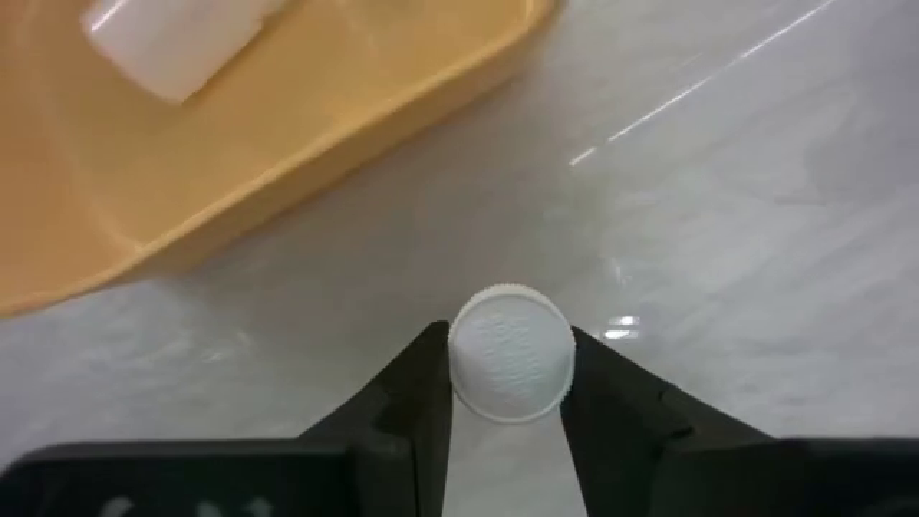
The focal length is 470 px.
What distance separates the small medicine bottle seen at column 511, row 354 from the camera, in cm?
Roughly 9.0 centimeters from the viewpoint.

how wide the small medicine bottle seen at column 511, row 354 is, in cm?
Roughly 2.4 centimeters.

